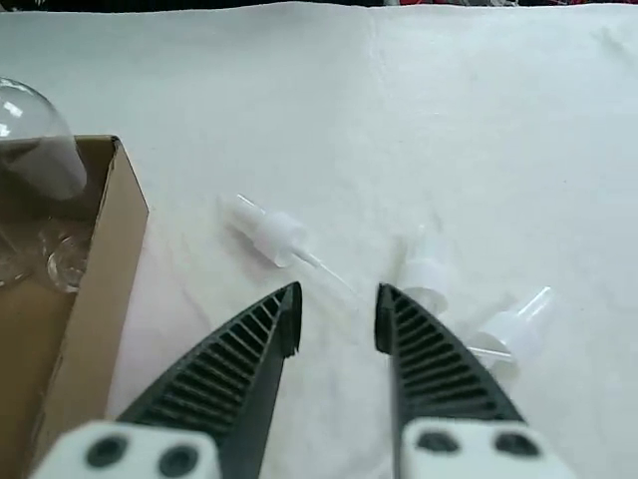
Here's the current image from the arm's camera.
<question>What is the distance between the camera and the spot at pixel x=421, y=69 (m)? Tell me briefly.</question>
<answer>The spot at pixel x=421, y=69 sits 0.300 metres from the camera.</answer>
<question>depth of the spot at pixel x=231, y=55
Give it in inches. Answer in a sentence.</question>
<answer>Seen from the camera, the spot at pixel x=231, y=55 lies at a depth of 12.2 inches.</answer>
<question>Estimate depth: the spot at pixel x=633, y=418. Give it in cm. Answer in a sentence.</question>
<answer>The camera sees the spot at pixel x=633, y=418 at a depth of 18.1 centimetres.</answer>
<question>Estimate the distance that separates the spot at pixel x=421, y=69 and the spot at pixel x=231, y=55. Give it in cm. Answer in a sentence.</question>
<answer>Measured in 3D, the distance from the spot at pixel x=421, y=69 to the spot at pixel x=231, y=55 is 12.8 centimetres.</answer>
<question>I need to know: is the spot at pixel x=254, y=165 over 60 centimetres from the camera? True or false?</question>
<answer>False.</answer>
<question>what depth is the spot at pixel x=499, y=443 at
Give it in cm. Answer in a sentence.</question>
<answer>Looking through the camera, the spot at pixel x=499, y=443 is about 7.1 centimetres away.</answer>
